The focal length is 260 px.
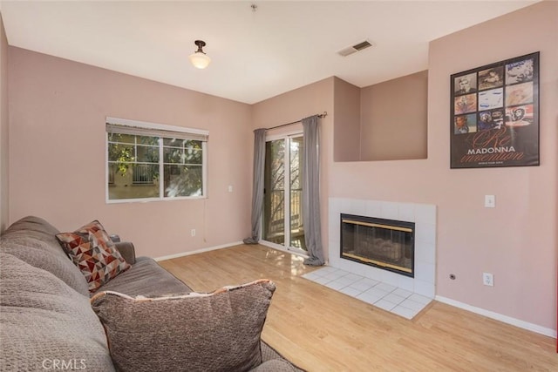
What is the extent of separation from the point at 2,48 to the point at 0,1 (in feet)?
1.64

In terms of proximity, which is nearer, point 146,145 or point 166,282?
point 166,282

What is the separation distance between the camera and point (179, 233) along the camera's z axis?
4.21 meters

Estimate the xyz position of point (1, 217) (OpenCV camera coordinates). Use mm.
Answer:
(-2560, 289, 2367)

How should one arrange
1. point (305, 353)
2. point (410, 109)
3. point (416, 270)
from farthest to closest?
1. point (410, 109)
2. point (416, 270)
3. point (305, 353)

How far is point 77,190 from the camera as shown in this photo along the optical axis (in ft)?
10.8

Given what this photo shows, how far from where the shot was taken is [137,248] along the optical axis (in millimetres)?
3793

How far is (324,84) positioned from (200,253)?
338 cm

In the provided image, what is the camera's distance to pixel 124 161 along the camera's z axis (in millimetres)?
3732

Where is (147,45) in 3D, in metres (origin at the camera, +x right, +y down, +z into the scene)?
(-1.46, -1.56, 2.85)

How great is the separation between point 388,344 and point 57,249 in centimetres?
248

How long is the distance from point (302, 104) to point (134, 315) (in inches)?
153

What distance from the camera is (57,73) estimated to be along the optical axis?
3.15 m

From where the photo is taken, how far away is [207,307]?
78 centimetres

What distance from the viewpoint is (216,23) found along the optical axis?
2.44m

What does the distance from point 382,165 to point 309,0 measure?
2.00 meters

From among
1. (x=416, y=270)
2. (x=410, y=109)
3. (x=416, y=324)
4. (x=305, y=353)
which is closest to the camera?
(x=305, y=353)

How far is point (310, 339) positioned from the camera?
2104mm

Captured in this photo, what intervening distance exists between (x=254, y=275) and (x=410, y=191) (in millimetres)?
2225

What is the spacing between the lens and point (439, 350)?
1958mm

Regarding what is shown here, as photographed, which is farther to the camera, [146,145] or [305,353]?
[146,145]

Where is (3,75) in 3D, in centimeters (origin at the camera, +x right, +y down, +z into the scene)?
(-274, -110, 255)
